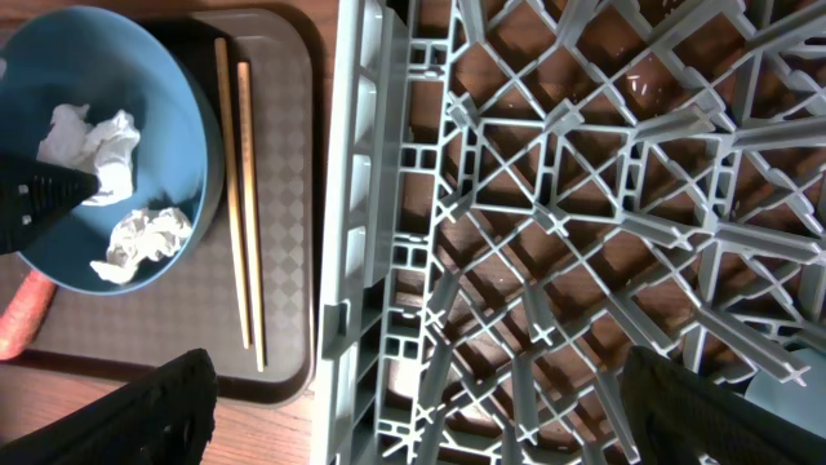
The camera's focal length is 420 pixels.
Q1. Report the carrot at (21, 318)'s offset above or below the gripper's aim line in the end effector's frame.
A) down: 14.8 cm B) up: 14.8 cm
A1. A)

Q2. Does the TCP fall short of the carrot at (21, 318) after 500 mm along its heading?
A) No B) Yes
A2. A)

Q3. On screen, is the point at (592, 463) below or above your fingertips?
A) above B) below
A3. B)

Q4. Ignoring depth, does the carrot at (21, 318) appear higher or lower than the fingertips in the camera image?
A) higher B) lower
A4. A)

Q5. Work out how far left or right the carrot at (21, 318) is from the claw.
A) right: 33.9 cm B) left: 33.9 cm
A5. B)

